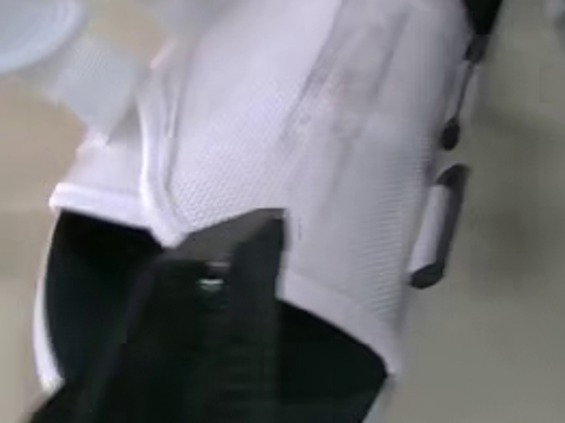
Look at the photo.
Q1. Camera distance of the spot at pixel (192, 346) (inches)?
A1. 3 inches.

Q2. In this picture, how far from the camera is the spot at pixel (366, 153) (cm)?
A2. 21 centimetres.

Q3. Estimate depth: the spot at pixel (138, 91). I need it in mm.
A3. 223 millimetres.

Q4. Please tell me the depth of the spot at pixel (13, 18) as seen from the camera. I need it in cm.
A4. 21 centimetres.

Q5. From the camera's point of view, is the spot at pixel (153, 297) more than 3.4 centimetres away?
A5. Yes.

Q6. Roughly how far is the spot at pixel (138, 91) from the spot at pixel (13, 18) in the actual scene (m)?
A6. 0.03 metres.

